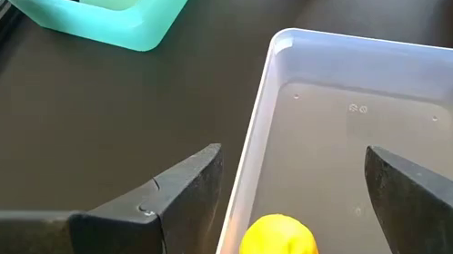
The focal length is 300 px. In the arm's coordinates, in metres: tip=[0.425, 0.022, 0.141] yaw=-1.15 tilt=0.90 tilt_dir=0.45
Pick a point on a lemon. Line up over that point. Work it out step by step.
Lemon: pixel (279, 241)
Where the gripper would land: (282, 217)
Gap right in the image ≈ -0.002 m
Gap up in the image ≈ -0.017 m
Image right, in the arm's axes = (cos(yaw), sin(yaw)) = (cos(-1.15), sin(-1.15)) = (0.408, -0.913)
Image up, in the arm's axes = (-sin(yaw), cos(yaw)) = (0.913, 0.408)
Move = gap right * image right + gap up * image up = -0.002 * (0.408, -0.913) + (-0.017) * (0.913, 0.408) = (-0.016, -0.005) m
Target = tip + move = (0.425, 0.022) + (-0.016, -0.005) = (0.409, 0.017) m
Length of the move = sqrt((-0.016)^2 + (-0.005)^2) = 0.017 m
Lined up already (within 0.02 m)? 0.017 < 0.02, so yes
